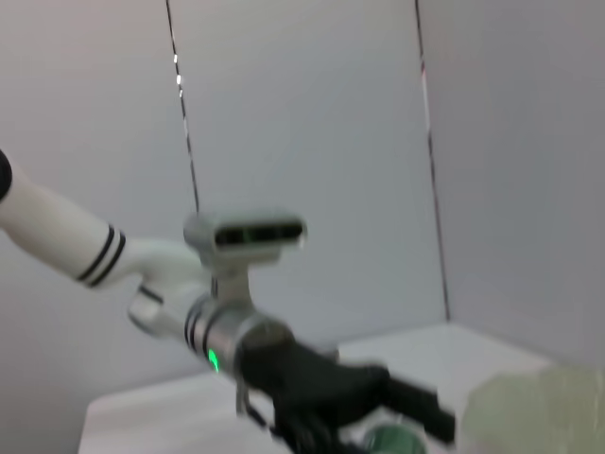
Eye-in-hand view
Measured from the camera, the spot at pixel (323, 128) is 922 millimeters away.
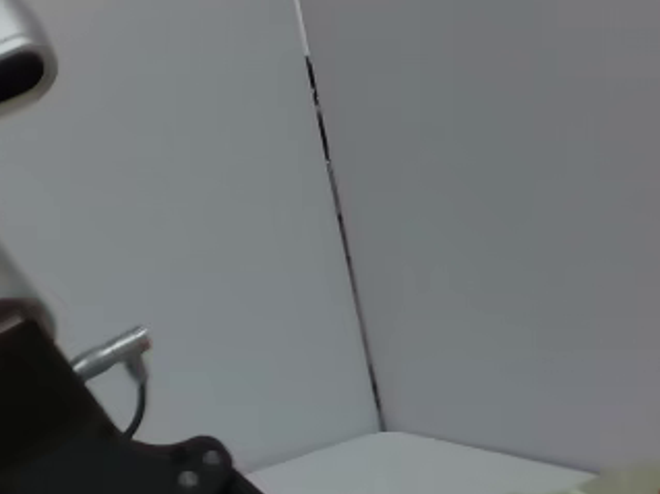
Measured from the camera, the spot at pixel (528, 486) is 824 millimeters away.
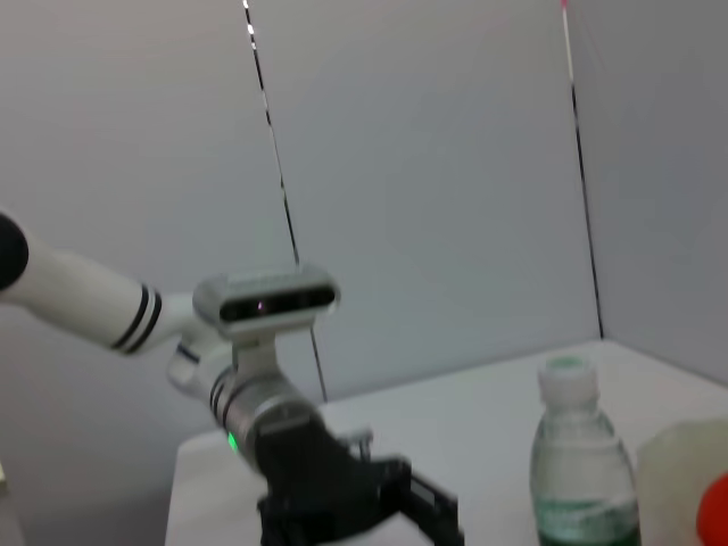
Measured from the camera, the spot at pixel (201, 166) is 839 millimeters away.
